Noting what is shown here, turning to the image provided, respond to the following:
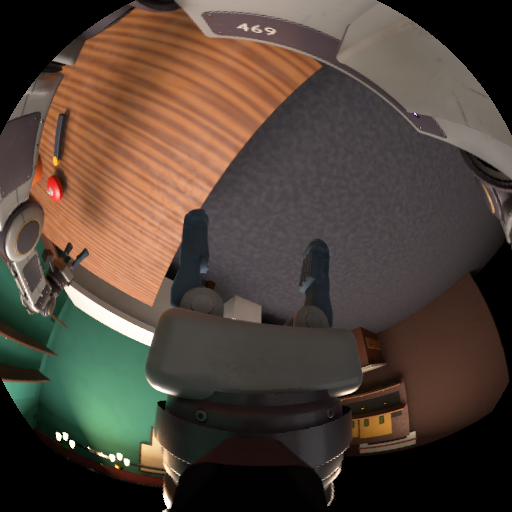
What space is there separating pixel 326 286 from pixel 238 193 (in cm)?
108.9

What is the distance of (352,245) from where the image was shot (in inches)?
53.05

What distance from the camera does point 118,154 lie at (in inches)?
8.71

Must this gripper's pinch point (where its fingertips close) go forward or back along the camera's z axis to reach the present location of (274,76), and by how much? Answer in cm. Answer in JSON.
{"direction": "forward", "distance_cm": 2.8}

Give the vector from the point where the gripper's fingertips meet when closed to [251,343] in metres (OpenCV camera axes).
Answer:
(-0.004, 0.040, -0.078)

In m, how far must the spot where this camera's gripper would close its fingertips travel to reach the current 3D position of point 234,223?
1.160

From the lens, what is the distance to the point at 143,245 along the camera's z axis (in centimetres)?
39.2

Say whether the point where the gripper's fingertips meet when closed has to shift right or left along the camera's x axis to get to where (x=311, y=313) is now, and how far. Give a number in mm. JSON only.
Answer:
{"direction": "right", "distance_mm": 24}

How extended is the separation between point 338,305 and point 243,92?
7.881 feet

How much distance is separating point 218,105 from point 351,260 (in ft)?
5.399

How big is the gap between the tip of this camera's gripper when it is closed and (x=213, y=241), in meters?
1.305

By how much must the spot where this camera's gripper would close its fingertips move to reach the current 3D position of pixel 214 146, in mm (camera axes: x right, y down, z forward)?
(-71, -166, 114)

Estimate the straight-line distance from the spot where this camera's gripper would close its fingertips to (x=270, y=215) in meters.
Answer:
1.109

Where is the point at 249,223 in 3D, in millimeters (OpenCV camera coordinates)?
(-48, -240, 1245)

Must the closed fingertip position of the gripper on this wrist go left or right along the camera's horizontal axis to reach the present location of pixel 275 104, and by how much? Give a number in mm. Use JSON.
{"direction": "right", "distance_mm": 27}

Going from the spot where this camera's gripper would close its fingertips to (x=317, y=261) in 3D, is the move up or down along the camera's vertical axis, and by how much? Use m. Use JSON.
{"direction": "down", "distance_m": 0.019}

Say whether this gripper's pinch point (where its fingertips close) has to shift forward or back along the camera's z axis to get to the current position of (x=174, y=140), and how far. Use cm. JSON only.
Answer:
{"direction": "forward", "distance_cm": 10.0}

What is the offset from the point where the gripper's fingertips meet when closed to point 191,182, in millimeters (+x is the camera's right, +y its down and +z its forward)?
(-122, -121, 159)

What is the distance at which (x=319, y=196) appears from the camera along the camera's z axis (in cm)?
106.4

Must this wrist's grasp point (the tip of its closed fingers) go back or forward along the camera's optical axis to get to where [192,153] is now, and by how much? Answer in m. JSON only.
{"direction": "forward", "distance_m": 0.120}
